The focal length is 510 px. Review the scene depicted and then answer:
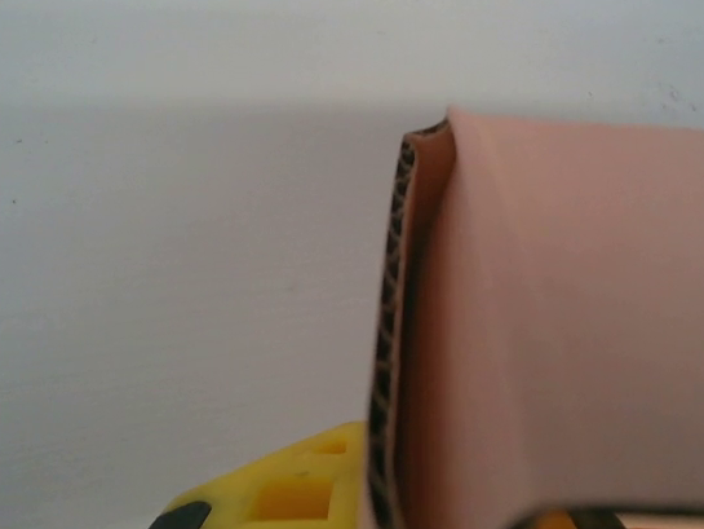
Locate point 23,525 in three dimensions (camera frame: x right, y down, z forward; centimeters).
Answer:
(-9.1, 7.2, 14.3)

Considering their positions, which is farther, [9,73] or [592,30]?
[592,30]

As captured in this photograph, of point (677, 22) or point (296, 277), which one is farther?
point (677, 22)

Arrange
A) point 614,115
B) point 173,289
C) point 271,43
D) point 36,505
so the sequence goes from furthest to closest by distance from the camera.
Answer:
point 614,115 → point 271,43 → point 173,289 → point 36,505

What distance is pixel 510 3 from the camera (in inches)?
11.25

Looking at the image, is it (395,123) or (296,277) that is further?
(395,123)

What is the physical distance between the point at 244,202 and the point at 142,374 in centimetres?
7.2

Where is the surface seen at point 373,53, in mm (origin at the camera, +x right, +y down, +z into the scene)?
(11, -102, 243)

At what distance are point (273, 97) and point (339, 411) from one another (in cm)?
13.3

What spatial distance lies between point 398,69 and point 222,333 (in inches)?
5.96

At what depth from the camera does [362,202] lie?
8.30 inches

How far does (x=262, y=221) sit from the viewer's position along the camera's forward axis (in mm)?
195

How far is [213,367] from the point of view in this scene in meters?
0.172

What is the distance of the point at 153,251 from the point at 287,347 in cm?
5.8

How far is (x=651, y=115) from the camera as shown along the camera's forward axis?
28.5cm

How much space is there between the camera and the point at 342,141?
21.9 cm

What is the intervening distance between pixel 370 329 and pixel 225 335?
2.07 inches

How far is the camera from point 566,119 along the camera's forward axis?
0.864 feet

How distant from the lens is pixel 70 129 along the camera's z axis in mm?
188

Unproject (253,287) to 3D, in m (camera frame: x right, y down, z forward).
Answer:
(-0.035, 0.008, 0.185)

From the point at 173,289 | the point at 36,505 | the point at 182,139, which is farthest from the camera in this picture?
the point at 182,139

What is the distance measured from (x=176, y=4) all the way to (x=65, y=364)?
6.19 inches

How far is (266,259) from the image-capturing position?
191 millimetres
